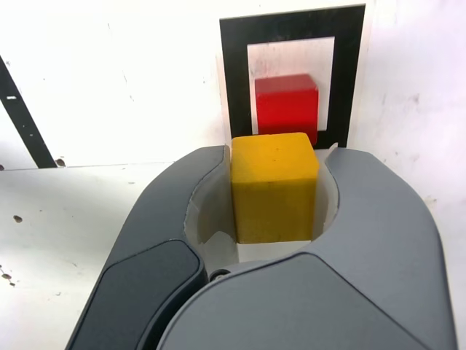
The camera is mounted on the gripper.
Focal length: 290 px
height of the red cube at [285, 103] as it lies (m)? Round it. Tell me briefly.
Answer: I'd say 0.03 m.
